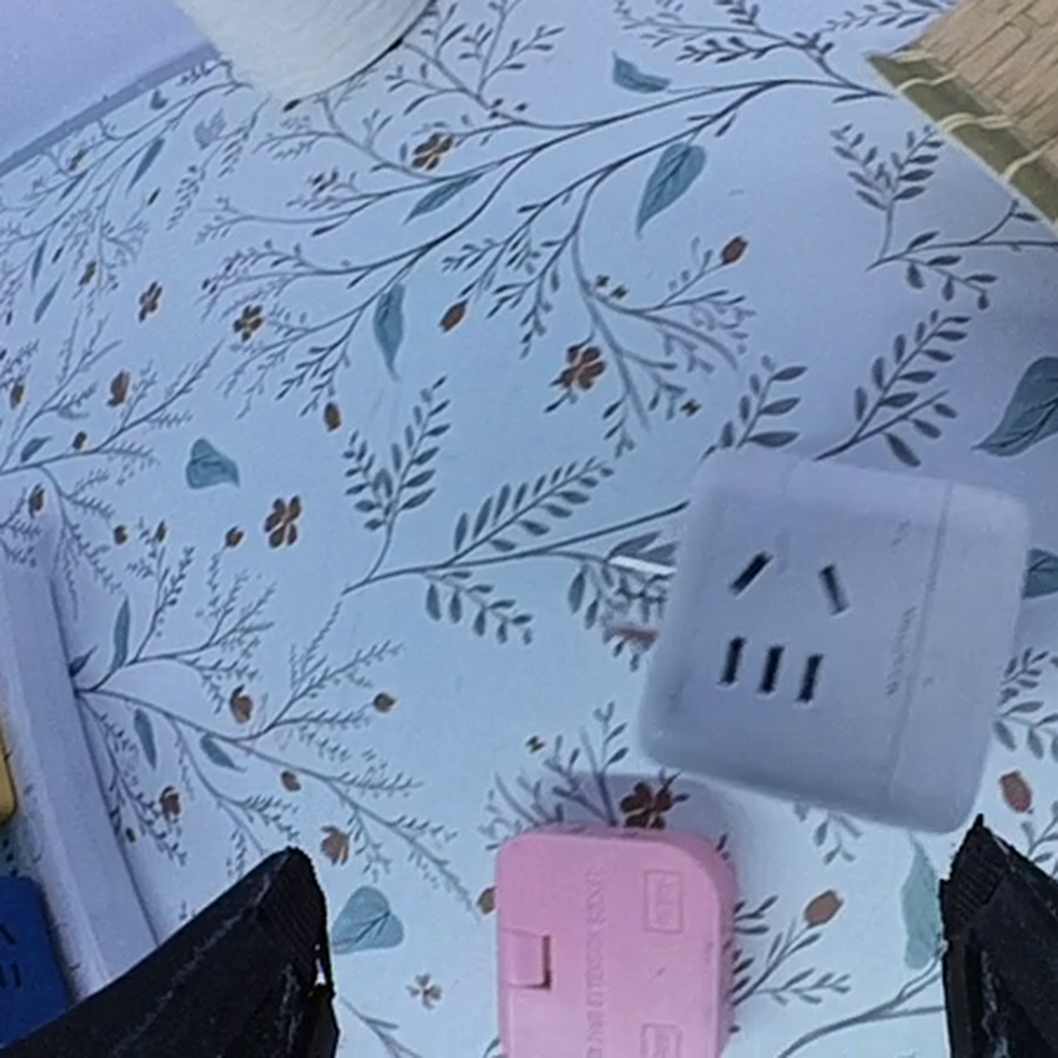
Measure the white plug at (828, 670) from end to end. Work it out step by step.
Physical span ≈ 5.3 cm
Edge pixels: (799, 800), (873, 472)
Span in the image = sqrt((873 - 799)^2 + (800 - 472)^2) = 336 px
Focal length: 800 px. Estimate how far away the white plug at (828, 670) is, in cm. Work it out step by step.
Depth = focal length * physical span / span in the image = 800 * 5.3 / 336 = 12.6 cm
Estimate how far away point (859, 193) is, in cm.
19.4
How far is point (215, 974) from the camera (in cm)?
6.5
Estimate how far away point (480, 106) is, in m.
0.248
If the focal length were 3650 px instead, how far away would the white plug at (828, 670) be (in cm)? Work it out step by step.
Depth = focal length * physical span / span in the image = 3650 * 5.3 / 336 = 57.6 cm
